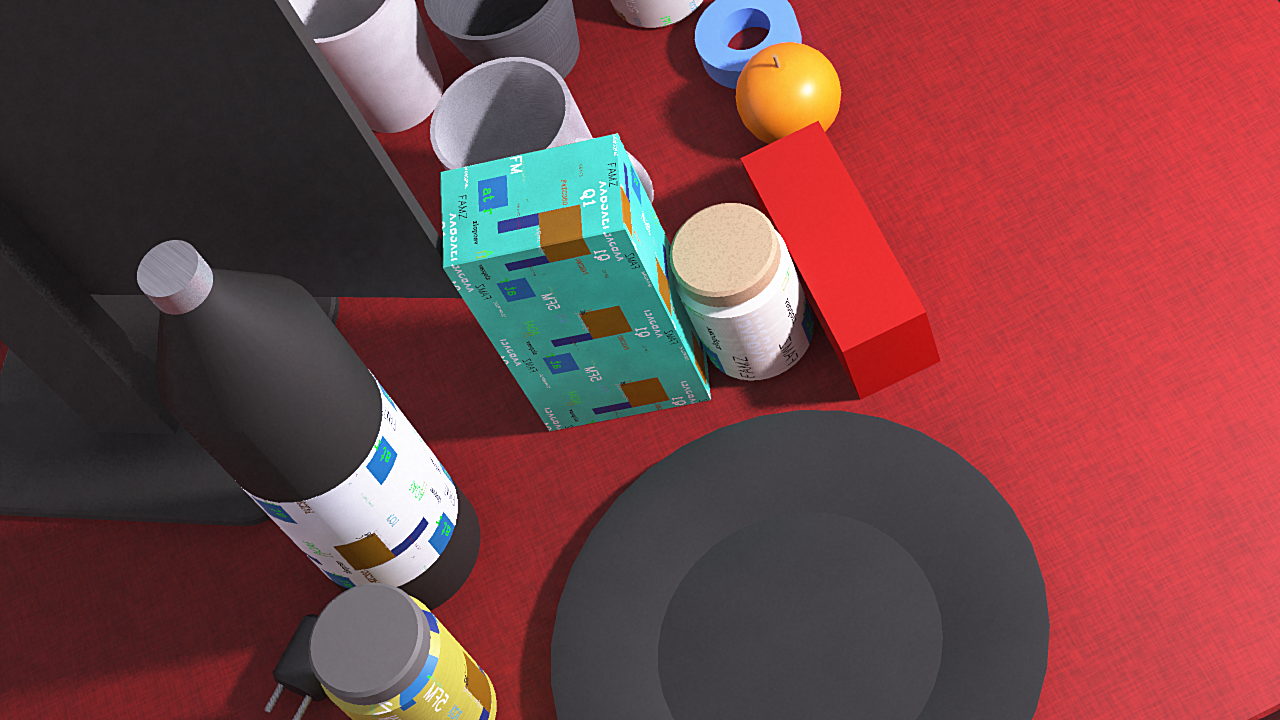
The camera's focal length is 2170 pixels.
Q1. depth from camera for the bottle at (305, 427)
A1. 3 ft

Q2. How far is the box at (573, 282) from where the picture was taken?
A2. 4 ft

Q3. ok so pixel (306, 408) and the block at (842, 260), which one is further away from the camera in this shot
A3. the block at (842, 260)

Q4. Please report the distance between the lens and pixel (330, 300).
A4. 4 ft

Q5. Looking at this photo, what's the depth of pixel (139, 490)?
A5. 4 ft

